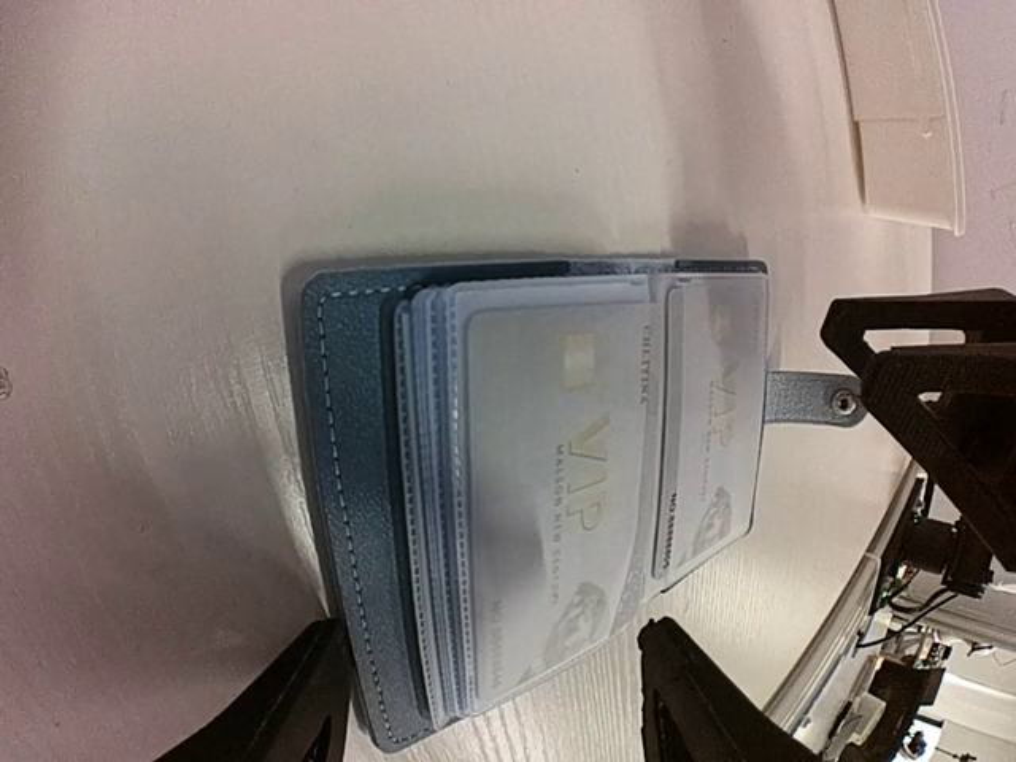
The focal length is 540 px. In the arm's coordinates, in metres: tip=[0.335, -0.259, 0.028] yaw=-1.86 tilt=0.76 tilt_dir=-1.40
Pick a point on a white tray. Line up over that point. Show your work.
White tray: at (905, 110)
Going straight down, the gripper lands at: (464, 632)
Gap right in the picture ≈ 0.280 m
Gap up in the picture ≈ 0.184 m
Picture right, in the arm's axes = (cos(yaw), sin(yaw)) = (cos(-1.86), sin(-1.86)) = (-0.285, -0.958)
Picture up, in the arm's axes = (-sin(yaw), cos(yaw)) = (0.958, -0.285)
Move = gap right · picture right + gap up · picture up = 0.280 · (-0.285, -0.958) + 0.184 · (0.958, -0.285) = (0.096, -0.321) m
Goal = tip + move = (0.335, -0.259) + (0.096, -0.321) = (0.431, -0.580) m
Length of the move = √(0.096² + (-0.321)²) = 0.335 m
Lined up to begin with (within 0.02 m)? 0.335 ≥ 0.02, so no
